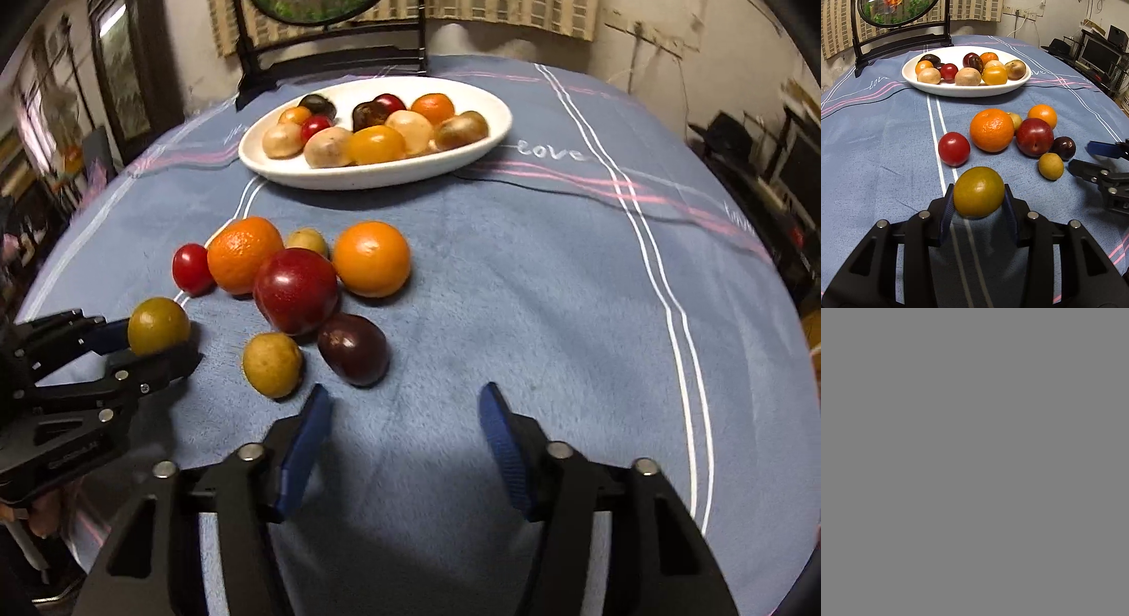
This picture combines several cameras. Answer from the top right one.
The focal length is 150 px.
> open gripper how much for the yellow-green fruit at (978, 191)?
Approx. 3.7 cm.
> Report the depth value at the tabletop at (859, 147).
Approx. 14.4 cm.
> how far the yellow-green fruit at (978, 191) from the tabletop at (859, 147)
Approx. 16.5 cm.
